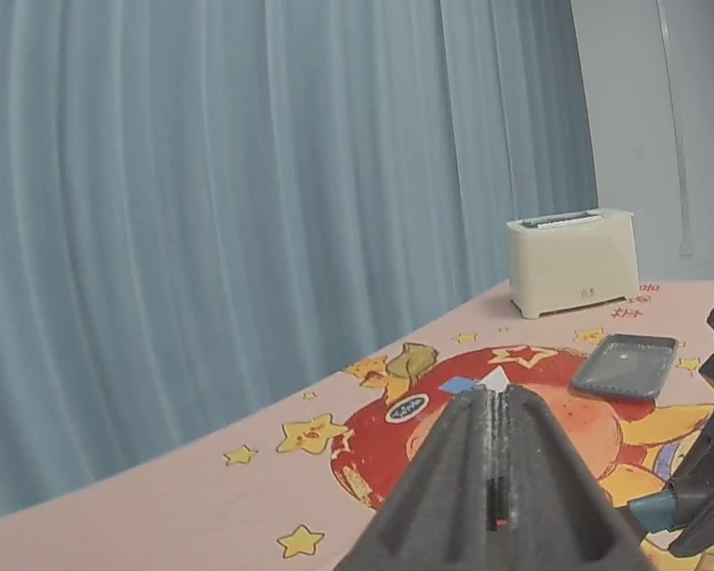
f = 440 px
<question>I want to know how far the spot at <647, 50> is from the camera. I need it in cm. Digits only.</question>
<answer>208.8</answer>
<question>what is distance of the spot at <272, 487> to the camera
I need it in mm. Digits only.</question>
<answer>434</answer>
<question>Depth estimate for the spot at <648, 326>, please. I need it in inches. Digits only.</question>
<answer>22.6</answer>
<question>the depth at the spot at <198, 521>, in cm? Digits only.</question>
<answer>39.6</answer>
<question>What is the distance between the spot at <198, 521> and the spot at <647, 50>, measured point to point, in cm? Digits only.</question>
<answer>312.2</answer>
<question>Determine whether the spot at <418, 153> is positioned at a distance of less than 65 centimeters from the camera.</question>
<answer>no</answer>
